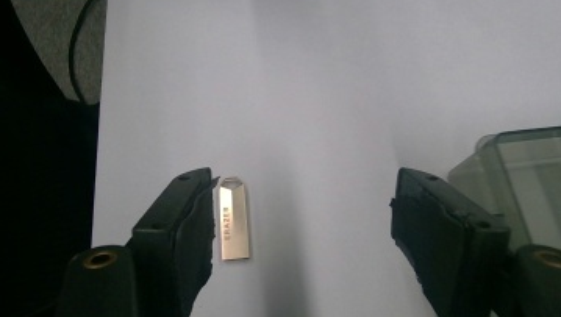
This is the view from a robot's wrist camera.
1. Length of the straight line joining the small silver USB flash drive at column 232, row 219 and point column 266, row 16, in mm?
~119 millimeters
2. Which is more close to camera, point column 310, row 203 or point column 266, row 16?
point column 310, row 203
3. What's the length of the vector from point column 539, row 256 to point column 230, row 41, in mm?
~172 millimeters
4. In this picture, how far from the camera is point column 408, row 66, in mm?
~190 millimeters
